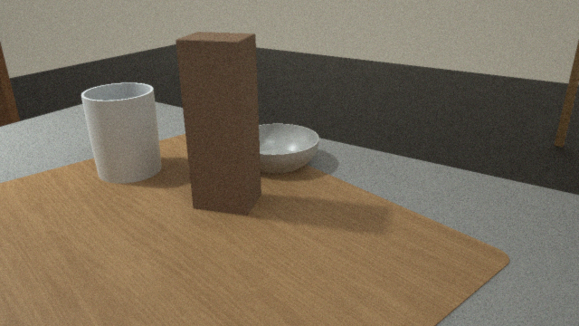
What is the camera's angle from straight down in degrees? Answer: 66 deg.
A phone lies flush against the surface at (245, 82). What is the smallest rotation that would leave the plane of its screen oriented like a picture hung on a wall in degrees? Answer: 0 deg.
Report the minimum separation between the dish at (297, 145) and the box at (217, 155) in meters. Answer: 0.043 m.
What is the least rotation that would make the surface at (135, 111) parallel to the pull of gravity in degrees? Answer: 0 deg.
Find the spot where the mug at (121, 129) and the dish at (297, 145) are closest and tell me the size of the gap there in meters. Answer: 0.098 m.
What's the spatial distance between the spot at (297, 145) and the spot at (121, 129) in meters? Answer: 0.249 m.
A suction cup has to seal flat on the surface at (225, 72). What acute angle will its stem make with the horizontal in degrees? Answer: 0 deg.
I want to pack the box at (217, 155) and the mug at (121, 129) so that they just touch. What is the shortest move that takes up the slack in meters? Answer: 0.090 m.
